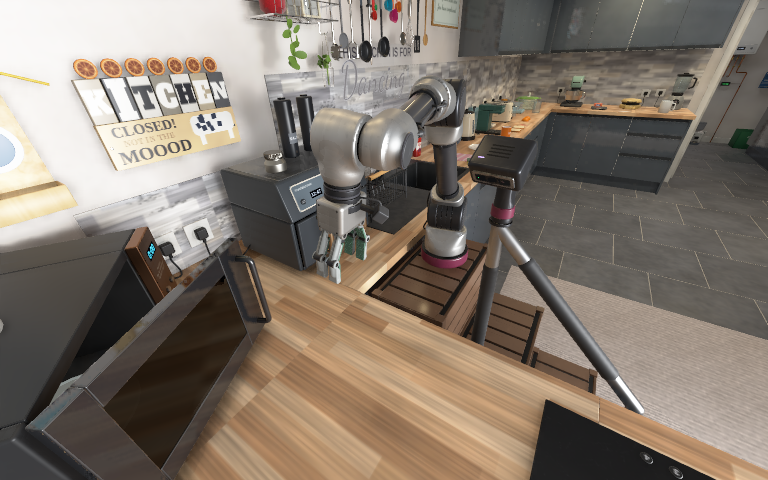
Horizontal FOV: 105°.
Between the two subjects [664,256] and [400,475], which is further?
[664,256]

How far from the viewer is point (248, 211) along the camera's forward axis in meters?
1.016

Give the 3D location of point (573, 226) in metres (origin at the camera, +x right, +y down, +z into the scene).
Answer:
(1.944, -0.139, 3.055)

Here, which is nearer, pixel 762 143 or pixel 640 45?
pixel 640 45

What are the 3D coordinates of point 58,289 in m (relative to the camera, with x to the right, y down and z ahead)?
(-0.583, 0.089, 0.533)

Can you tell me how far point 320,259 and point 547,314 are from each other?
1993 millimetres

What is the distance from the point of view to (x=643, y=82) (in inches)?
145.54

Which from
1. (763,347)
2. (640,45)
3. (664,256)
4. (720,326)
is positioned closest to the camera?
(763,347)

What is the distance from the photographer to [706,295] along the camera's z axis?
2.153 m

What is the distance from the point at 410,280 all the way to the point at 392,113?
2.310 ft

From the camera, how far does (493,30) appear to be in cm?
227.7

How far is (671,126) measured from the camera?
3.323 m

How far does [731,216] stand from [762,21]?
13.104 ft

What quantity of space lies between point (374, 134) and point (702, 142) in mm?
8127

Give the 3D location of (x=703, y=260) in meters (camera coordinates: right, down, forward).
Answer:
(2.689, 0.173, 2.507)

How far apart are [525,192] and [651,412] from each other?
9.278 ft

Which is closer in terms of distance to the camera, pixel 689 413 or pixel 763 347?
pixel 689 413

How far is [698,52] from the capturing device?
131.94 inches

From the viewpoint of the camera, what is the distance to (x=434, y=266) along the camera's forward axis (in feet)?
3.653

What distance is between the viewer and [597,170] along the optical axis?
388.2 cm

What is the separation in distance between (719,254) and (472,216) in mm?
2402

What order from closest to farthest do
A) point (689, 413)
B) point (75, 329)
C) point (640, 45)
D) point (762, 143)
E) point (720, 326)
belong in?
point (75, 329)
point (689, 413)
point (720, 326)
point (640, 45)
point (762, 143)

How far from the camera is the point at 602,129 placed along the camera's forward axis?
3665 mm
